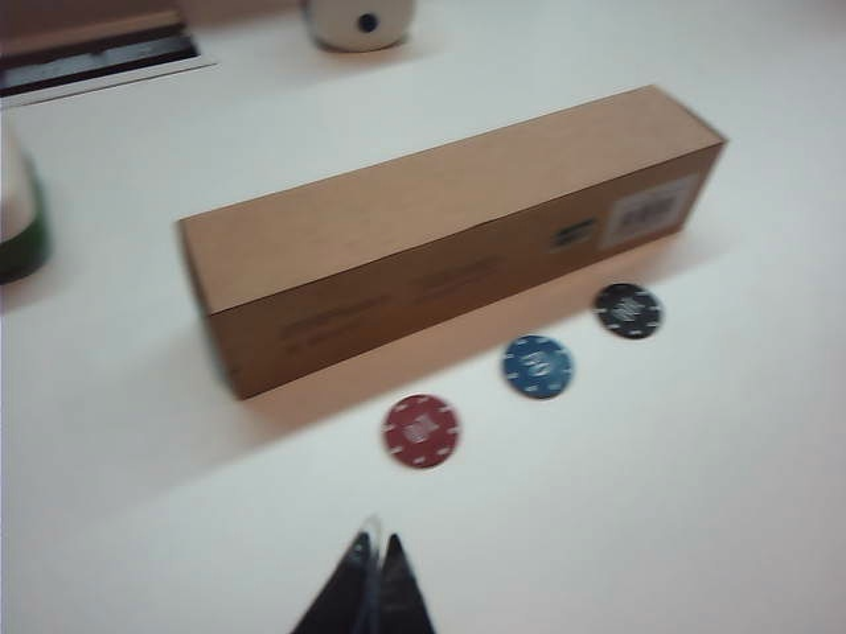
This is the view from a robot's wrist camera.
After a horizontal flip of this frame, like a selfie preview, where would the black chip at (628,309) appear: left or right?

left

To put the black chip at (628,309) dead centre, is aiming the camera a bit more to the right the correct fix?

yes

